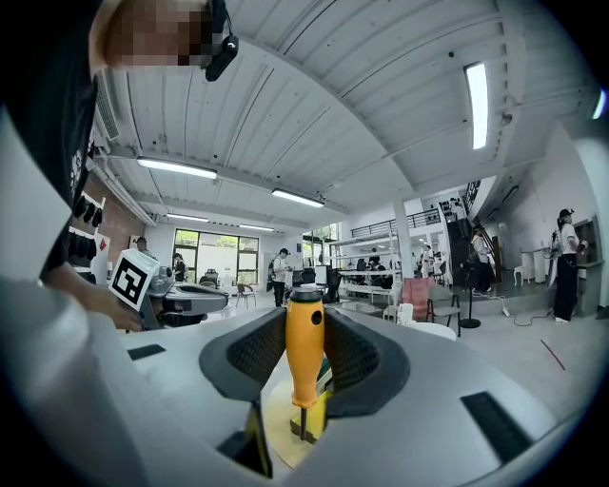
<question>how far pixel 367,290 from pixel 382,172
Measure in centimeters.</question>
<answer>251.6 centimeters</answer>
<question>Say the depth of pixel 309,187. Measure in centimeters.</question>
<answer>316.2 centimeters</answer>
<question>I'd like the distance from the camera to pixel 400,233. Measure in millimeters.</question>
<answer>3012 millimeters</answer>
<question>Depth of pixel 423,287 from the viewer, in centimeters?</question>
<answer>235.8 centimeters</answer>
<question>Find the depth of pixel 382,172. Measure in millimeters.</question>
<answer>2476 millimeters</answer>
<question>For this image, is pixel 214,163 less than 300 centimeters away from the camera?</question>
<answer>yep</answer>
